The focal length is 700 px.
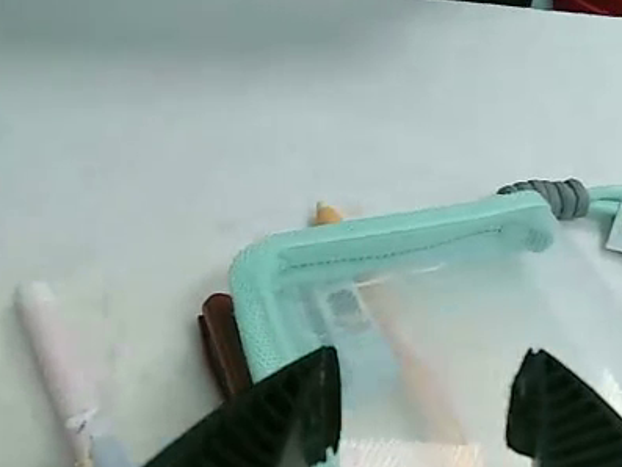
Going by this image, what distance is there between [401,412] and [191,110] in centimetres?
17.9

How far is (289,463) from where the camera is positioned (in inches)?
4.29

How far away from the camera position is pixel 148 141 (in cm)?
32.2

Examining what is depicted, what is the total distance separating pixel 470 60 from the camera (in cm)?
37.4

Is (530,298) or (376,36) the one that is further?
(376,36)

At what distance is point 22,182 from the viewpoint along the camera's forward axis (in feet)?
0.994

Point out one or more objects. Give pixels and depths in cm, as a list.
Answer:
- pale orange stick (417, 364): 24.3 cm

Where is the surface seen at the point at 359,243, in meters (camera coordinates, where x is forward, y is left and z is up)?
(0.242, -0.017, -0.003)

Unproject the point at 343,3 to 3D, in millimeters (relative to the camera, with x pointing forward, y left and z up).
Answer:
(408, -19, 130)

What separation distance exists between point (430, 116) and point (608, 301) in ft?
0.415

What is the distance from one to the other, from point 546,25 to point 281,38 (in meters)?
0.153

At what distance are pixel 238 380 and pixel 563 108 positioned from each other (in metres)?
0.222

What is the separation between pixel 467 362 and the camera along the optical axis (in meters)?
0.244

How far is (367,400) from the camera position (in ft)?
0.766

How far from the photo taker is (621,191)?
0.287 metres

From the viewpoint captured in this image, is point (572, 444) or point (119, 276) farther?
point (119, 276)

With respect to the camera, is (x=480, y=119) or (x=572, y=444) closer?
(x=572, y=444)

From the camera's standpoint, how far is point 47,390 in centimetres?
23.6
